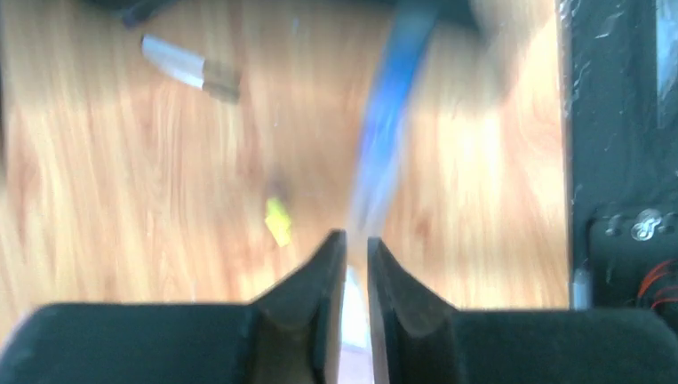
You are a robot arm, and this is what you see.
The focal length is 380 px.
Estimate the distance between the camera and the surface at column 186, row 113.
Approx. 37.1 cm.

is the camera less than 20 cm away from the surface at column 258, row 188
No.

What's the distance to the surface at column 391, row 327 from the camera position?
Approx. 6.3 cm.

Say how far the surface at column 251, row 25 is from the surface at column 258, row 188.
Approx. 14.4 cm.

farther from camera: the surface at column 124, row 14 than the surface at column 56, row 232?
No.

